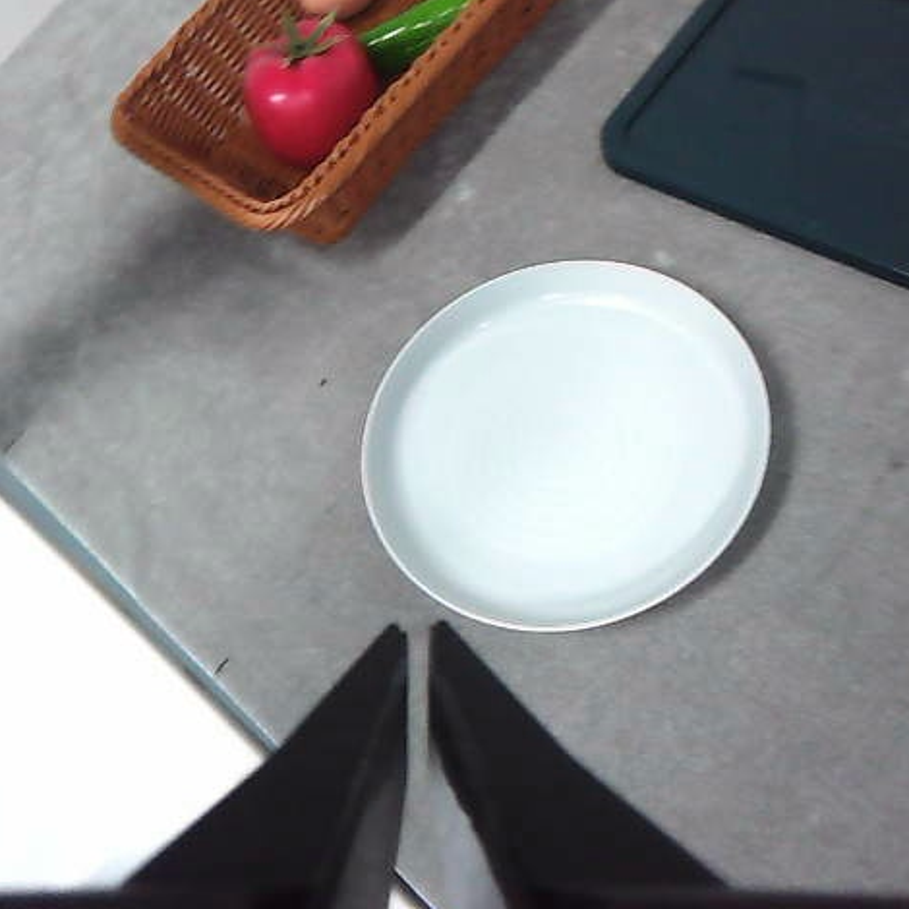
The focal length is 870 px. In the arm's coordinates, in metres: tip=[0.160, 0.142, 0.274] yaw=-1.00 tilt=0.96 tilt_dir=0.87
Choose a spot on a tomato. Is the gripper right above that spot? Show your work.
Tomato: at (306, 89)
Spot straight below the gripper: (670, 841)
Offset right in the image ≈ -0.125 m
Offset up in the image ≈ 0.358 m
Image right, in the arm's axes = (cos(yaw), sin(yaw)) = (cos(-1.00), sin(-1.00)) = (0.540, -0.841)
Image up, in the arm's axes = (-sin(yaw), cos(yaw)) = (0.841, 0.540)
Move = offset right × image right + offset up × image up = -0.125 × (0.540, -0.841) + 0.358 × (0.841, 0.540) = (0.234, 0.298) m
New position = tip + move = (0.160, 0.142) + (0.234, 0.298) = (0.394, 0.440) m
Length of the move = √(0.234² + 0.298²) = 0.379 m
Lined up (within 0.02 m)? 0.379 ≥ 0.02, so no
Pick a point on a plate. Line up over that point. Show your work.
Plate: at (567, 443)
Spot straight below the gripper: (670, 841)
Offset right in the image ≈ -0.021 m
Offset up in the image ≈ 0.168 m
Image right, in the arm's axes = (cos(yaw), sin(yaw)) = (cos(-1.00), sin(-1.00)) = (0.540, -0.841)
Image up, in the arm's axes = (-sin(yaw), cos(yaw)) = (0.841, 0.540)
Move = offset right × image right + offset up × image up = -0.021 × (0.540, -0.841) + 0.168 × (0.841, 0.540) = (0.130, 0.108) m
New position = tip + move = (0.160, 0.142) + (0.130, 0.108) = (0.290, 0.250) m
Length of the move = √(0.130² + 0.108²) = 0.169 m
Lined up already (within 0.02 m)? 0.169 ≥ 0.02, so no
